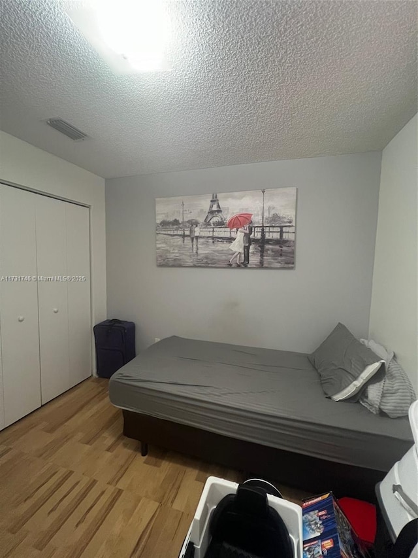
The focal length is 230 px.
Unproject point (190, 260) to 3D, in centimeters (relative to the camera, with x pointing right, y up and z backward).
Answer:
(-22, 22, -268)

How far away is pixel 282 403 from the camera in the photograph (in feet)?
4.90

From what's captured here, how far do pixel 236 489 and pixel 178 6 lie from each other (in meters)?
1.96

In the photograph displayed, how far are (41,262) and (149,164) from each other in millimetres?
1496

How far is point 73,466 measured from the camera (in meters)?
1.65

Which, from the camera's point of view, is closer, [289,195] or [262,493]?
[262,493]

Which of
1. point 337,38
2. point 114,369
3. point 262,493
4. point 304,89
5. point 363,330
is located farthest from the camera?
point 114,369

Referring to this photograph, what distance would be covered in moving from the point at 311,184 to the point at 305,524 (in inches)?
97.7

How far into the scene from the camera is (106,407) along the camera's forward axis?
7.67 feet

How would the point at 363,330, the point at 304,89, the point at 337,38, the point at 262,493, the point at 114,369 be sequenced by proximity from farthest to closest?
the point at 114,369 > the point at 363,330 > the point at 304,89 > the point at 337,38 > the point at 262,493

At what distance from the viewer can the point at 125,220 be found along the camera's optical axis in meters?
2.90

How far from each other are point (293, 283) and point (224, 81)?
180cm

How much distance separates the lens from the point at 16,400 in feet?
6.81

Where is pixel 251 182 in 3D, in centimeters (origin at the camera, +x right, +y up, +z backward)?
(45, 103, -244)

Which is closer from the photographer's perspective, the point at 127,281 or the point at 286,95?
the point at 286,95

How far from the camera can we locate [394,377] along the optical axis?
1417mm

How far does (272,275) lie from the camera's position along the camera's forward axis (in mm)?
2453

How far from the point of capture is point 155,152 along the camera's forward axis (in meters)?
2.20

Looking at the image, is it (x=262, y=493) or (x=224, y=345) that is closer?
(x=262, y=493)

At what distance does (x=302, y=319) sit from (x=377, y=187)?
4.69 feet

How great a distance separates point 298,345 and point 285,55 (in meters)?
2.30

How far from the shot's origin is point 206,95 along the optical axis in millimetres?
1425

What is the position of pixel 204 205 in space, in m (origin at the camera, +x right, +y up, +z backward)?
(-0.06, 0.83, -2.58)
